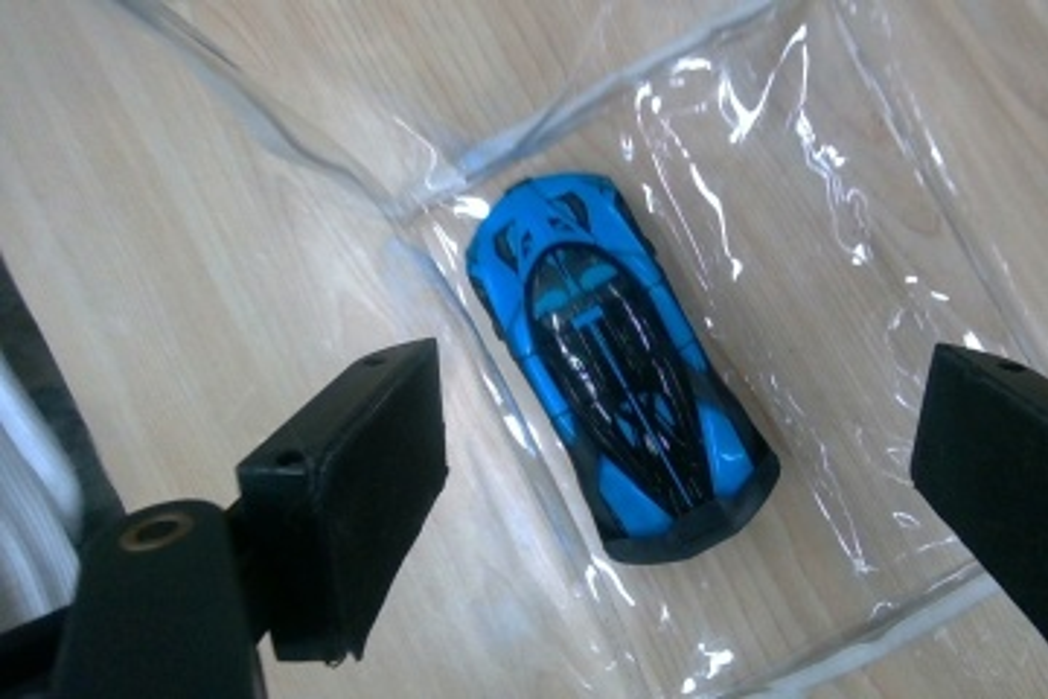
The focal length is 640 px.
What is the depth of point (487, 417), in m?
0.258
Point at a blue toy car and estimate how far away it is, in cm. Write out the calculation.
Pixel: (673, 458)
Edge pixels: (527, 182), (712, 542)
Apparent size = √((712 - 527)² + (542 - 182)²) = 405 px
True size ≈ 14.9 cm
Depth = focal length · true size / apparent size = 640 · 14.9 / 405 = 23.5 cm
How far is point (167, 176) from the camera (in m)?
0.271
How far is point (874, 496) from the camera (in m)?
0.248
